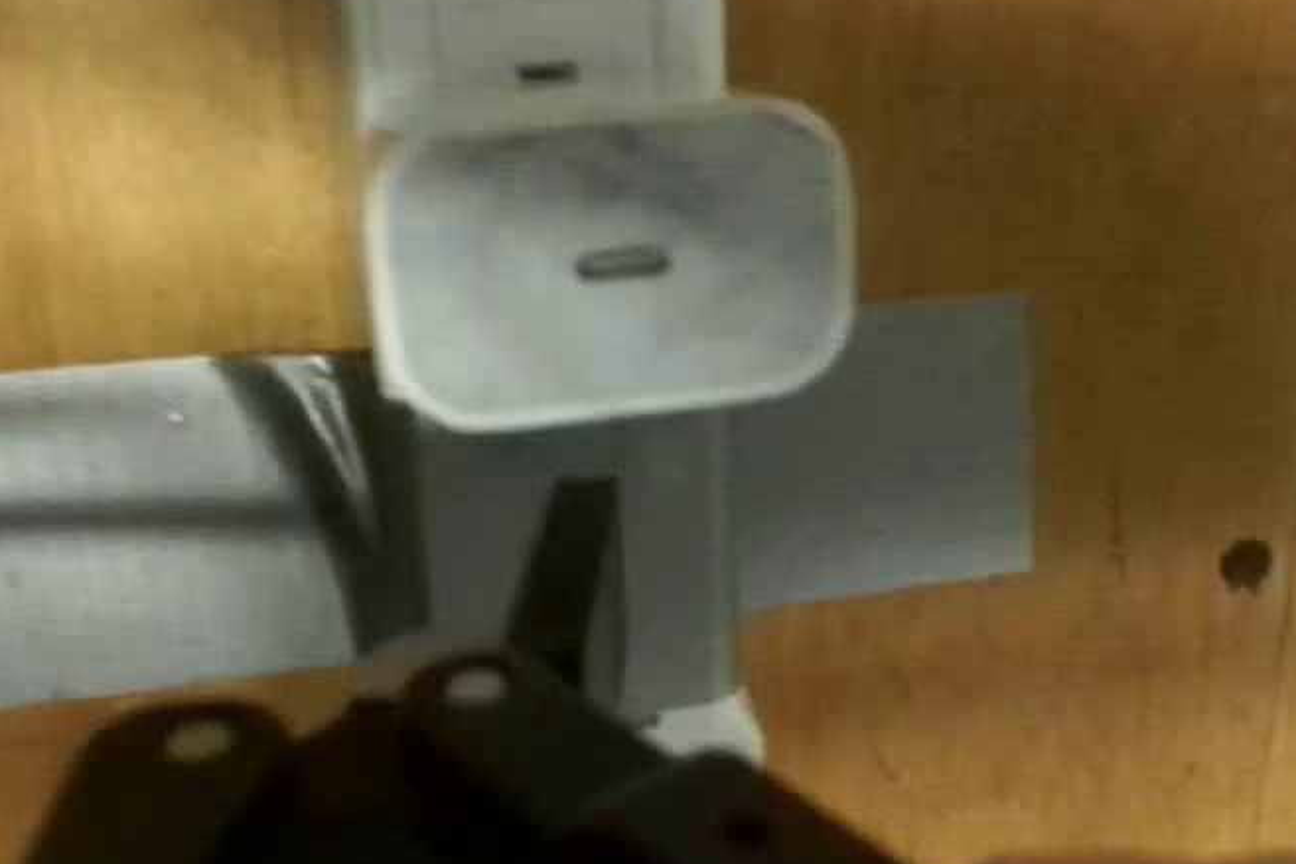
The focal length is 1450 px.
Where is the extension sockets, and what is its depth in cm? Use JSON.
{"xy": [541, 8], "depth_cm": 16.4}
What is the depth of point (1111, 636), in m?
0.245
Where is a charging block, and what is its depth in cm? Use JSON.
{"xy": [618, 314], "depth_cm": 13.8}
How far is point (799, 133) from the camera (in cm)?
13.7
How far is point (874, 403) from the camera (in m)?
0.220
